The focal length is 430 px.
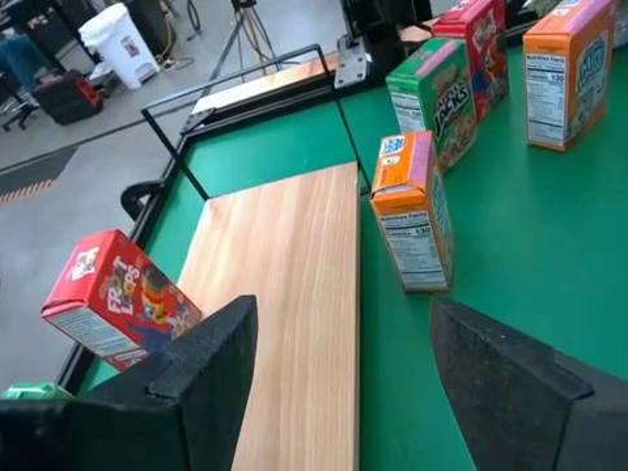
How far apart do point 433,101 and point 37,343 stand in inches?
87.05

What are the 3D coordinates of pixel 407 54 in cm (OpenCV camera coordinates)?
(14.0, -27.2, 64.0)

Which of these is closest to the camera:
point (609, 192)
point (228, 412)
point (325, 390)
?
point (228, 412)

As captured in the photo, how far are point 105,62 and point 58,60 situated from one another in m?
0.44

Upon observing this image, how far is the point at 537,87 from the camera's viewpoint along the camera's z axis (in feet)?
1.31

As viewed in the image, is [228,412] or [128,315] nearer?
[228,412]

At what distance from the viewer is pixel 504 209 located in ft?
1.35

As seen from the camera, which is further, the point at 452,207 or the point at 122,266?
the point at 452,207

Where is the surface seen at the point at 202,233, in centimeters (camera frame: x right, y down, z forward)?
(-13.1, -0.2, 49.3)

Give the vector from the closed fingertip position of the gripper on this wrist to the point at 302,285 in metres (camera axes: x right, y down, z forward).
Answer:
(-0.018, 0.025, 0.271)

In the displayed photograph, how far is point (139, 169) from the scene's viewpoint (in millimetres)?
2820

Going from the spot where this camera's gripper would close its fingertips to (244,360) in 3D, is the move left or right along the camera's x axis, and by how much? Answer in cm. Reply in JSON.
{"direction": "left", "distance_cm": 2.3}

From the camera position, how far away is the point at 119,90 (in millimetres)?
4123

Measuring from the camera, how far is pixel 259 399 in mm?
319

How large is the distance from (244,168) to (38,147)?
4.16m

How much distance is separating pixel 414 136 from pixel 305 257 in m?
0.15

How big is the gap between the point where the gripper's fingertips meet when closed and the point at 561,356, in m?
0.05

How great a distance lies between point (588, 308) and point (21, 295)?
8.935 feet

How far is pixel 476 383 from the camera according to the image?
0.08 m

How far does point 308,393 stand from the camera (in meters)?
0.31

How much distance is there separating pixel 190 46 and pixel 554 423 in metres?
4.76

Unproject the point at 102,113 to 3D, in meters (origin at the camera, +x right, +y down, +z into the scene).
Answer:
(-1.945, -1.125, 3.852)

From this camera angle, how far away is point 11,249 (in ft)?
8.94

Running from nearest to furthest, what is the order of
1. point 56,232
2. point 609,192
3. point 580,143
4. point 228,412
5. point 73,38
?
1. point 228,412
2. point 609,192
3. point 580,143
4. point 56,232
5. point 73,38

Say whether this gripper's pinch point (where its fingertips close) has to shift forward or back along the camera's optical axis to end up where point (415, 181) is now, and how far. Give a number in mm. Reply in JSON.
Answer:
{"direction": "forward", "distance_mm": 189}

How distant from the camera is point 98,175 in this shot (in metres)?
2.99

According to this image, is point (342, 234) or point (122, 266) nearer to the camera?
point (122, 266)
